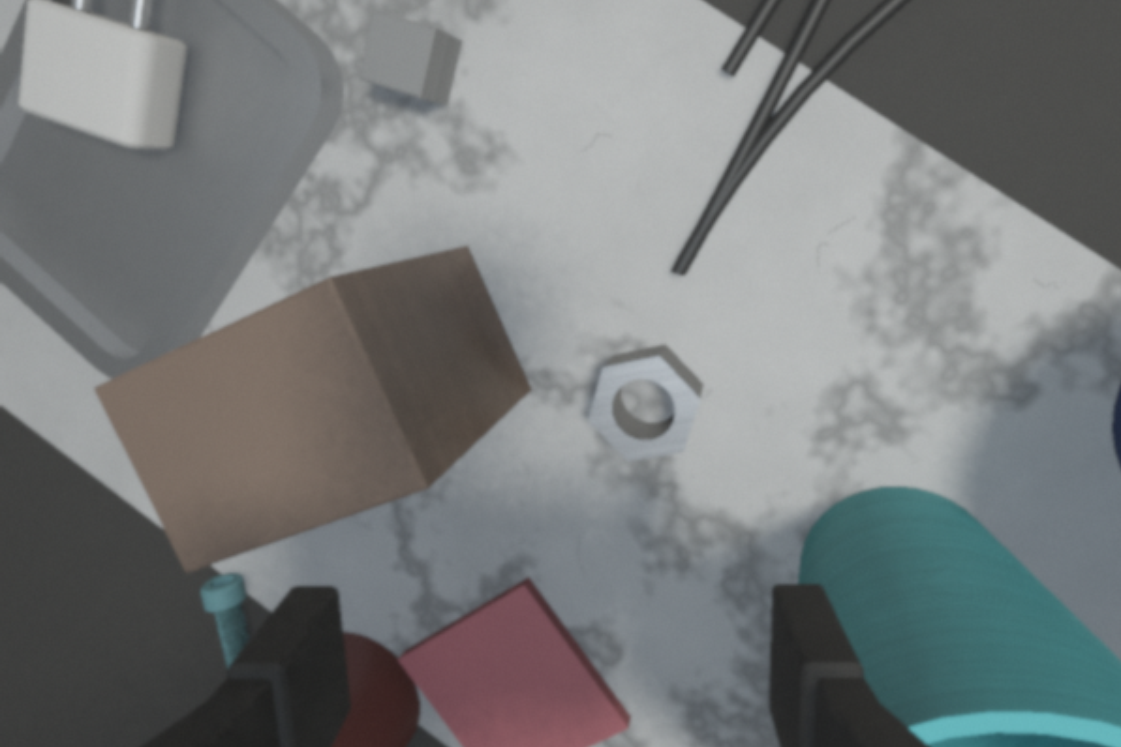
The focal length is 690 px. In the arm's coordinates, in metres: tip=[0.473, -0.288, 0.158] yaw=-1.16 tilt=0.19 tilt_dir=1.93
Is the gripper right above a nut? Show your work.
Nut: at (633, 428)
Where the gripper would land: (642, 440)
Gap right in the image ≈ -0.003 m
Gap up in the image ≈ 0.001 m
Image right, in the arm's axes = (cos(yaw), sin(yaw)) = (cos(-1.16), sin(-1.16)) = (0.399, -0.917)
Image up, in the arm's axes = (-sin(yaw), cos(yaw)) = (0.917, 0.399)
Move = gap right × image right + gap up × image up = -0.003 × (0.399, -0.917) + 0.001 × (0.917, 0.399) = (0.000, 0.003) m
Target = tip + move = (0.473, -0.288) + (0.000, 0.003) = (0.473, -0.285) m
Length of the move = √(0.000² + 0.003²) = 0.003 m
Lined up (within 0.02 m)? 0.003 < 0.02, so yes
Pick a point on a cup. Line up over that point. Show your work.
Cup: at (977, 639)
Where the gripper would land: (642, 440)
Gap right in the image ≈ 0.061 m
Gap up in the image ≈ -0.005 m
Image right, in the arm's axes = (cos(yaw), sin(yaw)) = (cos(-1.16), sin(-1.16)) = (0.399, -0.917)
Image up, in the arm's axes = (-sin(yaw), cos(yaw)) = (0.917, 0.399)
Move = gap right × image right + gap up × image up = 0.061 × (0.399, -0.917) + (-0.005) × (0.917, 0.399) = (0.020, -0.058) m
Target = tip + move = (0.473, -0.288) + (0.020, -0.058) = (0.493, -0.346) m
Length of the move = √(0.020² + (-0.058)²) = 0.061 m
Already lined up (within 0.02 m)? 0.061 ≥ 0.02, so no
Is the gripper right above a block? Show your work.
Block: at (318, 404)
Where the gripper would land: (642, 440)
Gap right in the image ≈ -0.055 m
Gap up in the image ≈ 0.025 m
Image right, in the arm's axes = (cos(yaw), sin(yaw)) = (cos(-1.16), sin(-1.16)) = (0.399, -0.917)
Image up, in the arm's axes = (-sin(yaw), cos(yaw)) = (0.917, 0.399)
Move = gap right × image right + gap up × image up = -0.055 × (0.399, -0.917) + 0.025 × (0.917, 0.399) = (0.001, 0.060) m
Target = tip + move = (0.473, -0.288) + (0.001, 0.060) = (0.474, -0.228) m
Length of the move = √(0.001² + 0.060²) = 0.060 m
Lined up (within 0.02 m)? 0.060 ≥ 0.02, so no
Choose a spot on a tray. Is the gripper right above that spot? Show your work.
Tray: at (190, 203)
Where the gripper would land: (642, 440)
Gap right in the image ≈ -0.137 m
Gap up in the image ≈ 0.062 m
Image right, in the arm's axes = (cos(yaw), sin(yaw)) = (cos(-1.16), sin(-1.16)) = (0.399, -0.917)
Image up, in the arm's axes = (-sin(yaw), cos(yaw)) = (0.917, 0.399)
Move = gap right × image right + gap up × image up = -0.137 × (0.399, -0.917) + 0.062 × (0.917, 0.399) = (0.002, 0.150) m
Target = tip + move = (0.473, -0.288) + (0.002, 0.150) = (0.475, -0.138) m
Length of the move = √(0.002² + 0.150²) = 0.150 m
Lined up (within 0.02 m)? 0.150 ≥ 0.02, so no
